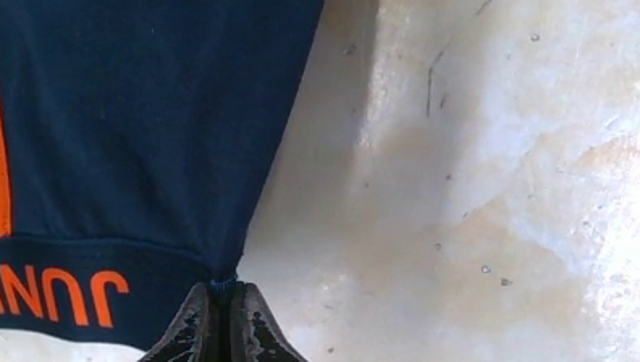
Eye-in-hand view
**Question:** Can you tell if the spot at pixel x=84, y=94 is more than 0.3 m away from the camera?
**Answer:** nope

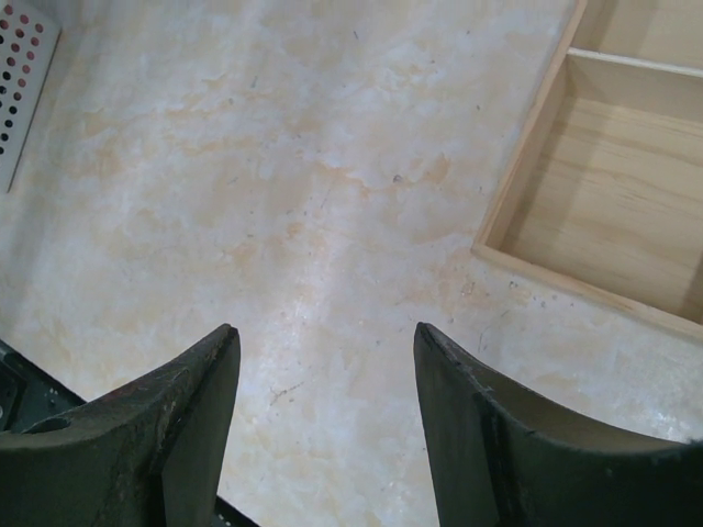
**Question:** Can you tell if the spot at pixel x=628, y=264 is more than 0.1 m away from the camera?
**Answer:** yep

